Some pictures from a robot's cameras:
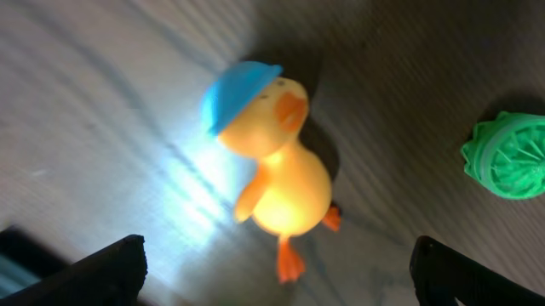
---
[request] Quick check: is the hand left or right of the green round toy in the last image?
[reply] left
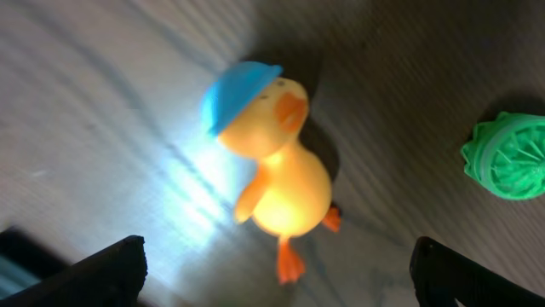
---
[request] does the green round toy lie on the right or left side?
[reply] right
